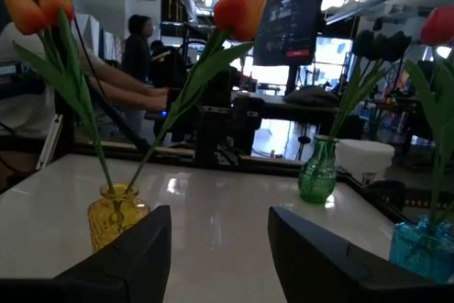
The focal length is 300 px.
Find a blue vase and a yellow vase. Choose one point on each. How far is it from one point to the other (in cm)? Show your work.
Blue vase: at (426, 251), depth ≈ 33.5 cm
Yellow vase: at (116, 211), depth ≈ 32.9 cm
Gap in the image plane ≈ 35.3 cm
Depth gap = 33.5 - 32.9 = 0.6 cm
Total distance = √(gap in the image plane² + depth gap²) = √(35.3² + 0.6²) = 35.3 cm
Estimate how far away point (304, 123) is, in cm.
121.5
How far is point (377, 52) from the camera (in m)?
0.516
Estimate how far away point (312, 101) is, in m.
1.156
